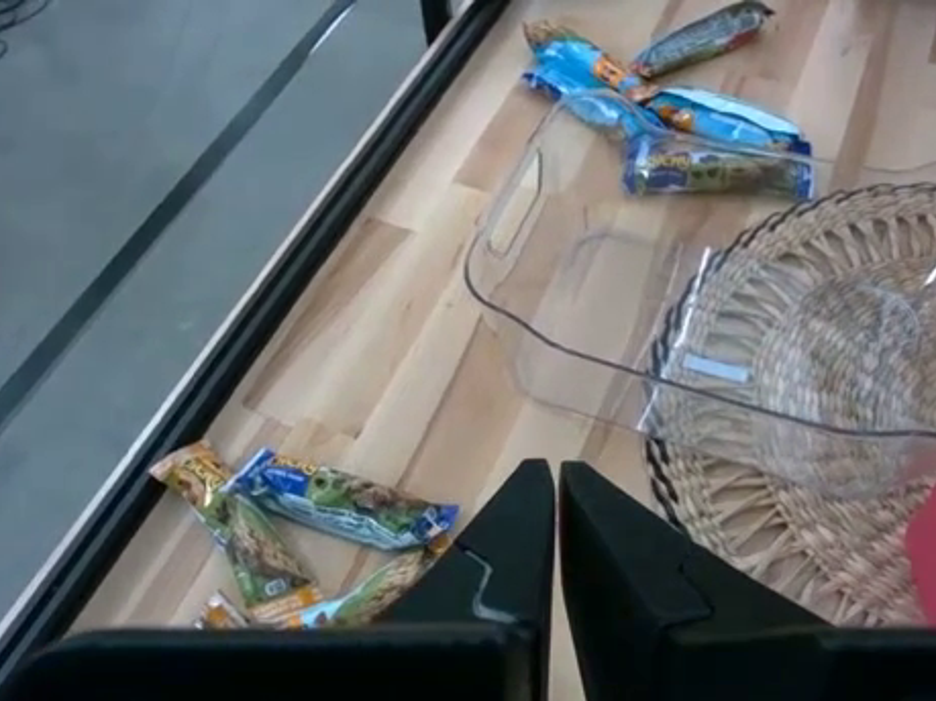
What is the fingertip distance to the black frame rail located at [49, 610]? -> 376 millimetres
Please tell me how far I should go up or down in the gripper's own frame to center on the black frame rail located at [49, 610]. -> 191 millimetres down
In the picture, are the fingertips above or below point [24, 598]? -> above
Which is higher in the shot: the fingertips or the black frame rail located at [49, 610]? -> the fingertips
